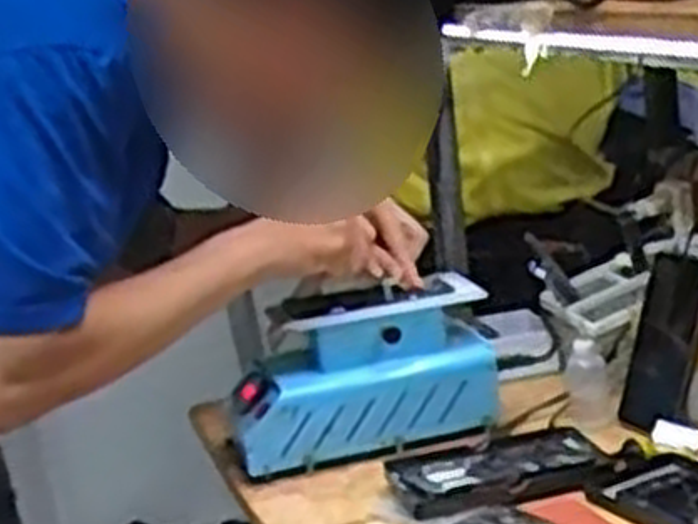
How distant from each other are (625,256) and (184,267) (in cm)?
46.7

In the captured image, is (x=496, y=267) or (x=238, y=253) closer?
(x=238, y=253)

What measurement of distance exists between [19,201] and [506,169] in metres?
0.694

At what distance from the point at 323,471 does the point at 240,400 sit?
0.407 feet

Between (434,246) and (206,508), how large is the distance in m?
1.447

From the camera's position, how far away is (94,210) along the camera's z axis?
3.289ft

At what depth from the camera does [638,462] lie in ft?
3.486

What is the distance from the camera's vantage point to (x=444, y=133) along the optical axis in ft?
4.433

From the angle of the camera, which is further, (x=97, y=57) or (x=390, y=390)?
(x=390, y=390)

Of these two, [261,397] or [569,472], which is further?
[261,397]

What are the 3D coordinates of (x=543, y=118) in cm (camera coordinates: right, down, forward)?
(21.6, -16.0, 147.0)

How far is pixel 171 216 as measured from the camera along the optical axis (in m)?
1.326

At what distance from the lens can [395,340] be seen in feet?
3.826

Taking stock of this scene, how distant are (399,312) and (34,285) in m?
0.342

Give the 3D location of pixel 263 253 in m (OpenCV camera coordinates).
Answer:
(-0.068, -0.006, 1.078)

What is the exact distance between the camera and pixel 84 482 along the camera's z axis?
231.0 centimetres

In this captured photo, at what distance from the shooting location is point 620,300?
1.263 m

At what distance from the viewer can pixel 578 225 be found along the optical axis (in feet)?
5.082

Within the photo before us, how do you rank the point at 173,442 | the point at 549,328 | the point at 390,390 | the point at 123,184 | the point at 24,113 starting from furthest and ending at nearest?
the point at 173,442
the point at 549,328
the point at 390,390
the point at 123,184
the point at 24,113

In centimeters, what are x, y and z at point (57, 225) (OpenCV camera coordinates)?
(-20.7, -2.6, 97.4)

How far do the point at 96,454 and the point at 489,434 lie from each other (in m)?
1.250

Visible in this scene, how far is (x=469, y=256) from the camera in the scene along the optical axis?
140.3 cm

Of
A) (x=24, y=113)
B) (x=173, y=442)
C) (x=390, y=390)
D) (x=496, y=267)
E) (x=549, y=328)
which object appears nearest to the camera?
(x=24, y=113)
